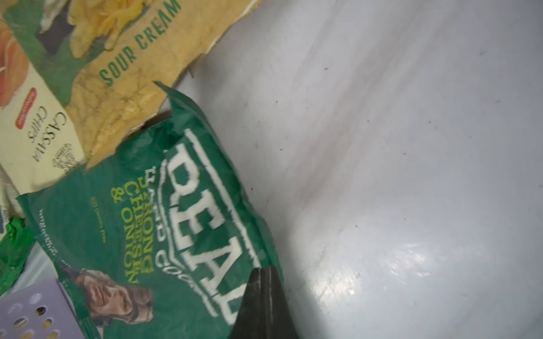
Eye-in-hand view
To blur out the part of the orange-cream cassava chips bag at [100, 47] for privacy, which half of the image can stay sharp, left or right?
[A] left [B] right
B
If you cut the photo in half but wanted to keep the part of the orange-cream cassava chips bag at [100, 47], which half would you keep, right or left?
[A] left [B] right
A
